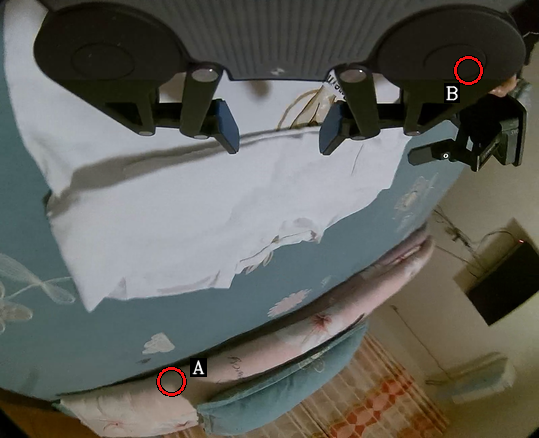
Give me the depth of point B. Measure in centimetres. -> Approx. 4.3 cm
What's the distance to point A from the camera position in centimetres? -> Approx. 51.7 cm
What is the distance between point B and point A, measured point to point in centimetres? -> Approx. 77.5 cm
